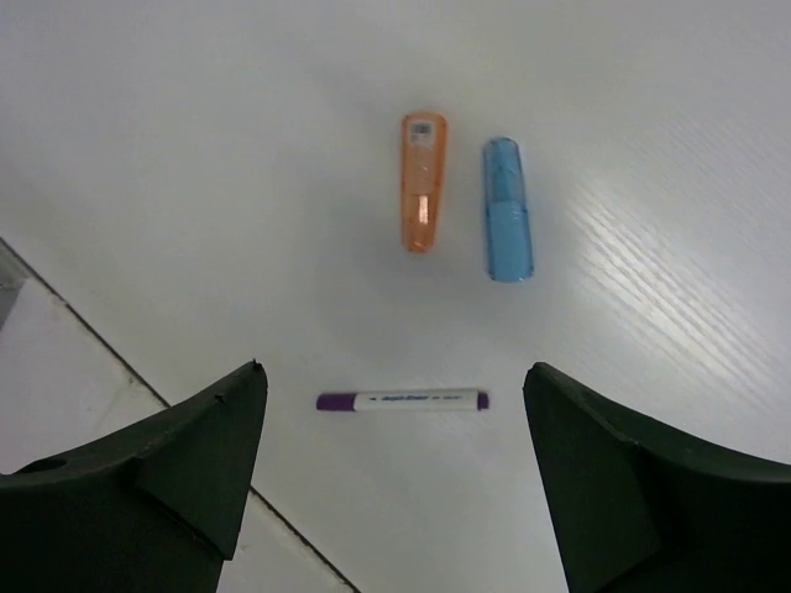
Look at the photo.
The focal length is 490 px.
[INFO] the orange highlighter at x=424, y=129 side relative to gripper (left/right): Right.
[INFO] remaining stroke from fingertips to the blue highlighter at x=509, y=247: 13.2 cm.
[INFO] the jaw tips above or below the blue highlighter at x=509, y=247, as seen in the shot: Below.
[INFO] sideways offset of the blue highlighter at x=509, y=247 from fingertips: 6.7 cm right.
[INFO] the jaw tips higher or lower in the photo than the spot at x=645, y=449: Higher.
